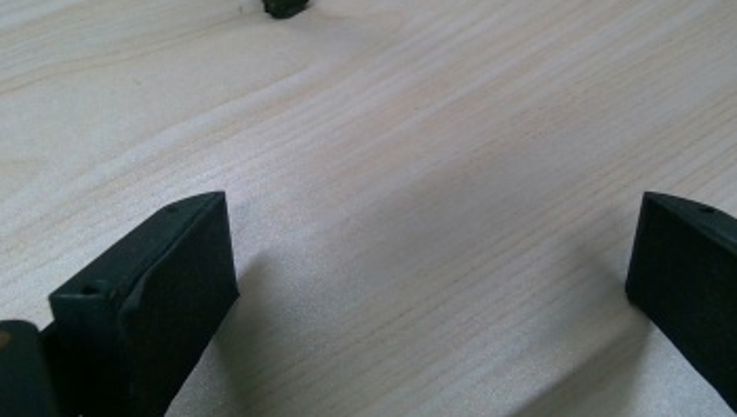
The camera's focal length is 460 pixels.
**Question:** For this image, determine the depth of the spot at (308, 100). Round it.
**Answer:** 0.13 m.

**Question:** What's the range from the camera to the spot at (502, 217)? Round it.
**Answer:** 0.11 m.

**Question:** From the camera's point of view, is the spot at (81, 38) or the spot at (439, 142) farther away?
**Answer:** The spot at (81, 38).

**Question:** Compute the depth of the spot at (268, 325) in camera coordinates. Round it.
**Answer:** 0.11 m.

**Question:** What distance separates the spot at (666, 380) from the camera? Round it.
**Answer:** 0.10 m.

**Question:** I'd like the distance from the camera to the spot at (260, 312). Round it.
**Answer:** 0.11 m.

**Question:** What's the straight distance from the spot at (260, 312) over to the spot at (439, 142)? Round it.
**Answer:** 0.06 m.

